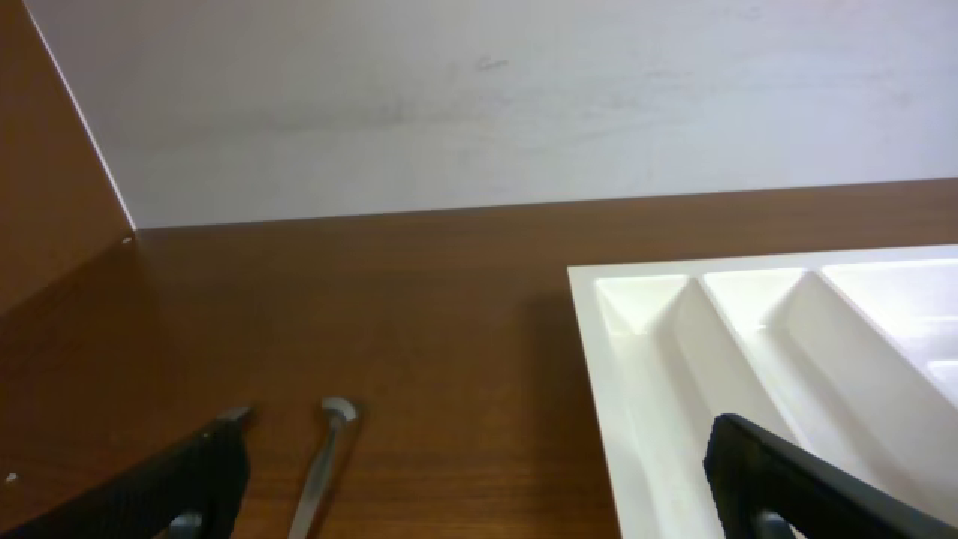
Compute the distance from the fingertips to the metal spoon located at (340, 410). I need it in mm.
Around 266 mm to the metal spoon located at (340, 410).

